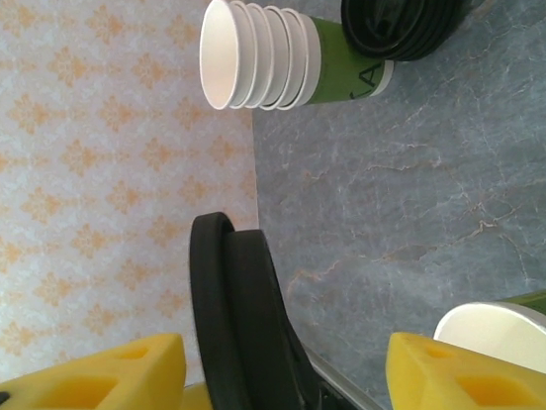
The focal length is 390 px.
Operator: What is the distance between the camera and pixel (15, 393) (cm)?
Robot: 6.5cm
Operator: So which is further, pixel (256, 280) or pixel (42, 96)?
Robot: Pixel (42, 96)
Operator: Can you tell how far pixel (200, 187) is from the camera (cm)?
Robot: 74.0cm
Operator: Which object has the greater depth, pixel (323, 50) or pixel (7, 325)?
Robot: Pixel (7, 325)
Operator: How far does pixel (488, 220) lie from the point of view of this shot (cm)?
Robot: 30.7cm
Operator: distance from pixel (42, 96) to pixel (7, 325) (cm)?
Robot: 36.6cm
